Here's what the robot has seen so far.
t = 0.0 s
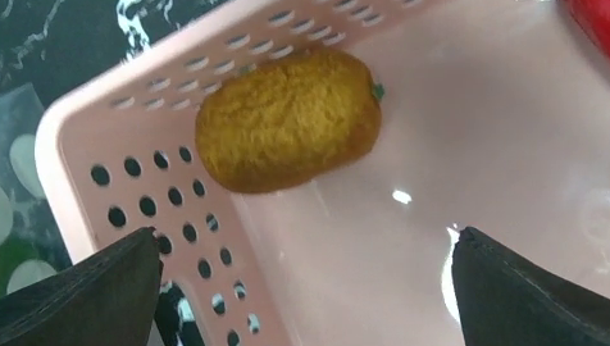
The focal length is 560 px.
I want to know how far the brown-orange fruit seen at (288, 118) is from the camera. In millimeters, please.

172 mm.

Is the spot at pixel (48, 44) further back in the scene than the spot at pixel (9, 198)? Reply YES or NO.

YES.

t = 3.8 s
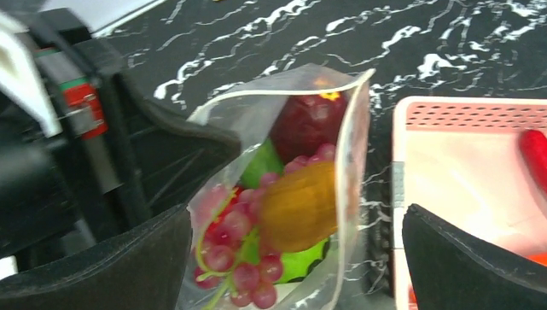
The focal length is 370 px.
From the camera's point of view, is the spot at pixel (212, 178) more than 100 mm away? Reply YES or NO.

YES.

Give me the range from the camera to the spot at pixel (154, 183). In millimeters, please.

186 mm.

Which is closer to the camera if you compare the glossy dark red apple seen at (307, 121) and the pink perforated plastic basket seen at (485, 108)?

The glossy dark red apple.

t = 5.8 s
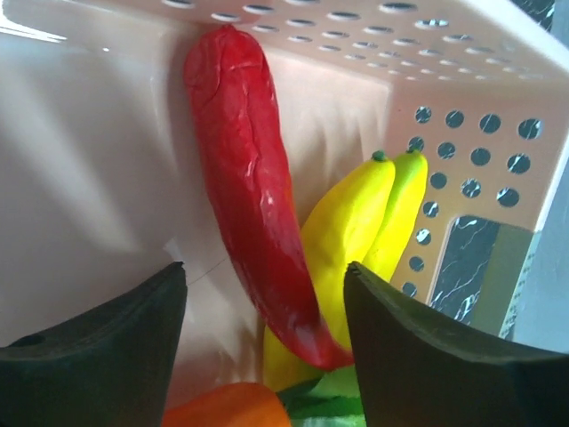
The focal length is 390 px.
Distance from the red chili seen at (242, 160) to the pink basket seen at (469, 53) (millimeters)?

79 mm.

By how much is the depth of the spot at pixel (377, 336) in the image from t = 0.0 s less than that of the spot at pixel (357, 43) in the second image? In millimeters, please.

229 mm.

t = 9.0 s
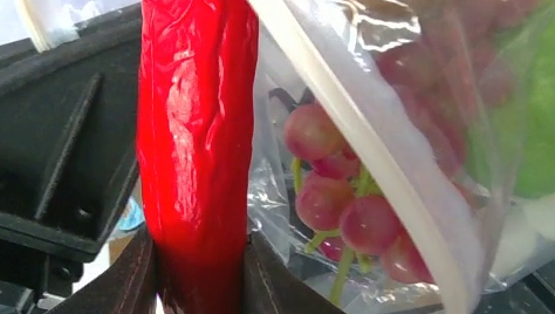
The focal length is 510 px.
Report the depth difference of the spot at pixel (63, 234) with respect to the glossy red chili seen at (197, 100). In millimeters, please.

39 mm.

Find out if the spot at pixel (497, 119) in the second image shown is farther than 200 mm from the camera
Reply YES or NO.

YES.

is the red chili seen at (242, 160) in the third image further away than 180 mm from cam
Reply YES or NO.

NO.

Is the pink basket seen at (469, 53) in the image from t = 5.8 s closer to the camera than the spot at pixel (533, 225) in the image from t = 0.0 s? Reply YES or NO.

YES.

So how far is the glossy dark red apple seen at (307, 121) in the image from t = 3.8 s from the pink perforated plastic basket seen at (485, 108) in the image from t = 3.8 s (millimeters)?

188 mm.

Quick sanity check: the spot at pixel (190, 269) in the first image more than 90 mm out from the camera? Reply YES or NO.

YES.

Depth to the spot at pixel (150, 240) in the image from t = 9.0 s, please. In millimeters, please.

126 mm.

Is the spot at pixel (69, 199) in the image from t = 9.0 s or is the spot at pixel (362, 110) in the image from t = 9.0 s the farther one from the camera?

The spot at pixel (69, 199) in the image from t = 9.0 s.

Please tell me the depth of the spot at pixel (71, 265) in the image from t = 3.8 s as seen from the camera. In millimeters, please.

87 mm.

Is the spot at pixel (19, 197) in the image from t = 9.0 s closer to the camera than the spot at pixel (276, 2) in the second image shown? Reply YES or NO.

YES.

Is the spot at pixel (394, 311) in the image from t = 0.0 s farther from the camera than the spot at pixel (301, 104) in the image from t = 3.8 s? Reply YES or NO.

NO.

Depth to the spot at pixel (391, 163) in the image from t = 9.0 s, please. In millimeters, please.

95 mm.

